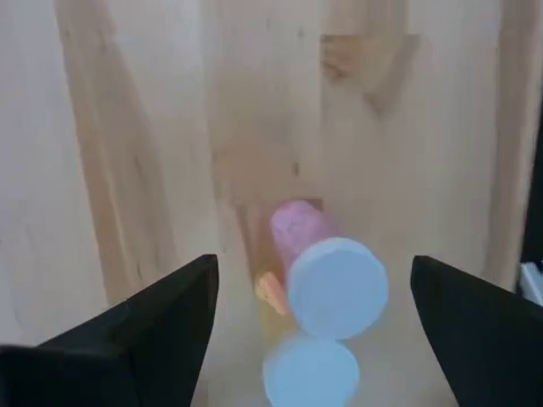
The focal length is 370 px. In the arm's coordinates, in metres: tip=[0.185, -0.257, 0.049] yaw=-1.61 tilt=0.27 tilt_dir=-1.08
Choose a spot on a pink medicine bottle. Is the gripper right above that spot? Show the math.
Pink medicine bottle: at (313, 266)
Spot straight below the gripper: (317, 270)
Offset right in the image ≈ -0.007 m
Offset up in the image ≈ 0.008 m
Image right, in the arm's axes = (cos(yaw), sin(yaw)) = (cos(-1.61), sin(-1.61)) = (-0.039, -0.999)
Image up, in the arm's axes = (-sin(yaw), cos(yaw)) = (0.999, -0.039)
Move = offset right * image right + offset up * image up = -0.007 * (-0.039, -0.999) + 0.008 * (0.999, -0.039) = (0.008, 0.007) m
Target = tip + move = (0.185, -0.257) + (0.008, 0.007) = (0.193, -0.250) m
Length of the move = sqrt(0.008^2 + 0.007^2) = 0.011 m
Lined up (within 0.02 m)? 0.011 < 0.02, so yes
